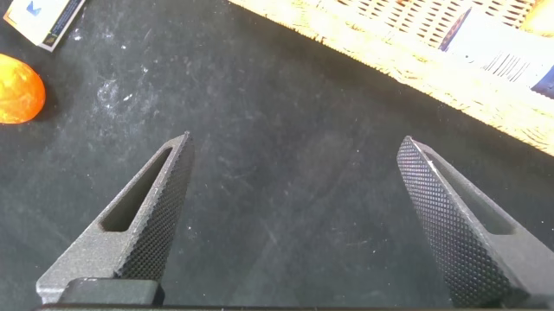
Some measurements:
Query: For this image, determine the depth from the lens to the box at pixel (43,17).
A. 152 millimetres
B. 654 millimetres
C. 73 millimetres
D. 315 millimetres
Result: D
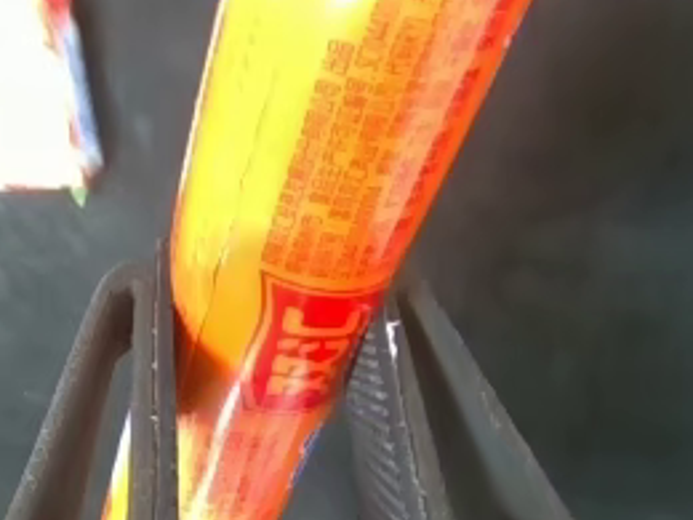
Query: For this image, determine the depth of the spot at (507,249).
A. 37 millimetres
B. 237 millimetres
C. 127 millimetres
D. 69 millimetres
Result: B
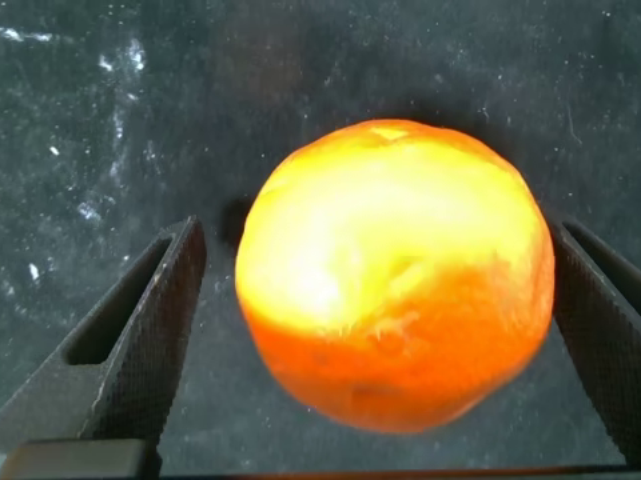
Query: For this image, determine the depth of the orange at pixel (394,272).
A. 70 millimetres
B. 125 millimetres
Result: A
